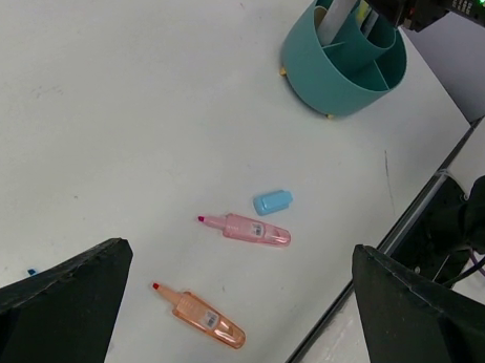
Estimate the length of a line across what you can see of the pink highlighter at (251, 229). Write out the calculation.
Real size ≈ 11.3 cm
Edges: (197, 218), (289, 238)
Apparent size = √((289 − 197)² + (238 − 218)²) = 94 px
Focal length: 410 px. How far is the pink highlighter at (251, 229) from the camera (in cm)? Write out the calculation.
Depth = focal length × real size / apparent size = 410 × 11.3 / 94 = 49.3 cm
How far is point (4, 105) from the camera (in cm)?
39.4
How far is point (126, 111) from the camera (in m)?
0.447
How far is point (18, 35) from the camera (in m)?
0.416
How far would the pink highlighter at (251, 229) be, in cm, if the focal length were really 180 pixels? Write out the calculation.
Depth = focal length × real size / apparent size = 180 × 11.3 / 94 = 21.6 cm
